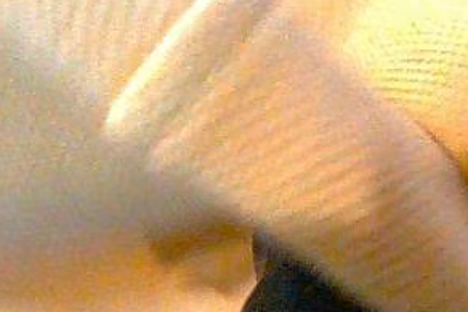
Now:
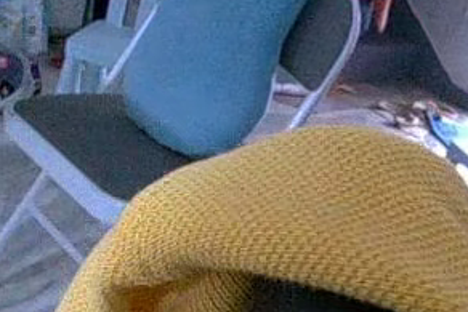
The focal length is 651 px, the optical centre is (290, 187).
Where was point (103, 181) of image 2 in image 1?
hidden
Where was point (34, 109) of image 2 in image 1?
hidden
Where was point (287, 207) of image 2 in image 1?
moved
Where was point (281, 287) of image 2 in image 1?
on the gripper
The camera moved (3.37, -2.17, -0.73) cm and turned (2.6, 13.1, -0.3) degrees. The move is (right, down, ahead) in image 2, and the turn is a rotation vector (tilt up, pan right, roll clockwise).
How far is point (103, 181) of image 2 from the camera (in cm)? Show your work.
In image 1: hidden, so can't triangulate
Depth by eye ≈ 87.7 cm
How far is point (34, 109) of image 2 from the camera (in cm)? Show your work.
In image 1: hidden, so can't triangulate
Depth by eye ≈ 99.7 cm
